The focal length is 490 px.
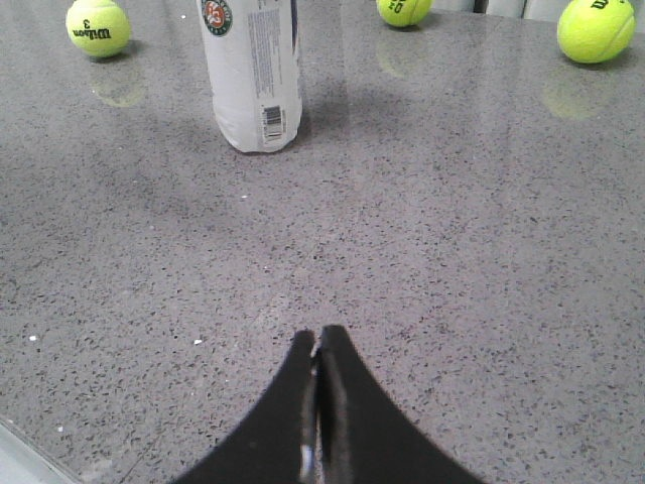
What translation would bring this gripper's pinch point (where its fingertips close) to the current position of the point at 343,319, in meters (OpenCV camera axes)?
(0.011, 0.020, 0.174)

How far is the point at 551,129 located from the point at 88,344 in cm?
38.6

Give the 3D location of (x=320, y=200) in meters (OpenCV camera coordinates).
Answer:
(0.001, -0.023, 0.373)

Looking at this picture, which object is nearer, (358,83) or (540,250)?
(540,250)

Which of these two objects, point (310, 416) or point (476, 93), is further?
point (476, 93)

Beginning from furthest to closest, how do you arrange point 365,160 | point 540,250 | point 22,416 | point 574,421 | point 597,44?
point 597,44, point 365,160, point 540,250, point 22,416, point 574,421

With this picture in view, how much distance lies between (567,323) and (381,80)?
315 mm

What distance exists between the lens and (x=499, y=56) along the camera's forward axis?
20.81 inches

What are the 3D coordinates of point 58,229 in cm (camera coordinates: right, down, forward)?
(-19.1, -0.1, 36.7)

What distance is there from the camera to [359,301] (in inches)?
11.79

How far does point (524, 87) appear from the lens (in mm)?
478

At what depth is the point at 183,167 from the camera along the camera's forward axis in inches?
16.35

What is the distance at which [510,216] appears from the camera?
34.7cm

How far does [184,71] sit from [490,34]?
0.347m

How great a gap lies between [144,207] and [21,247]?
8.7 centimetres

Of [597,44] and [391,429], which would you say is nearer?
[391,429]

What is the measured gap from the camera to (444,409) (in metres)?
0.247

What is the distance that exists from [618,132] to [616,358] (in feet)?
0.756

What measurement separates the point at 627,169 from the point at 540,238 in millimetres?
110

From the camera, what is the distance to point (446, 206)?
0.359 metres

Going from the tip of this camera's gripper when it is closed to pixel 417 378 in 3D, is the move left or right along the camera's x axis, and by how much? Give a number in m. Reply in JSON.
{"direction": "right", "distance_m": 0.048}

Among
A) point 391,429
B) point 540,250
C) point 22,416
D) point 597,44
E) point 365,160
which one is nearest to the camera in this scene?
point 391,429

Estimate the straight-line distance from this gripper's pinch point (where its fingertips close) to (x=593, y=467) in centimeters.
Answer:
17.6

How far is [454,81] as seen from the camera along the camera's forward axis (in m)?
0.496

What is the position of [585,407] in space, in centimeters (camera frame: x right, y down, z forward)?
(12.9, 8.6, 24.3)

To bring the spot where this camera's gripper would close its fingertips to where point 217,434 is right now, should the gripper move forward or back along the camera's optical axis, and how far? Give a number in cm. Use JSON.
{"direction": "forward", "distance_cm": 12.9}

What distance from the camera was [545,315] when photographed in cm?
28.4
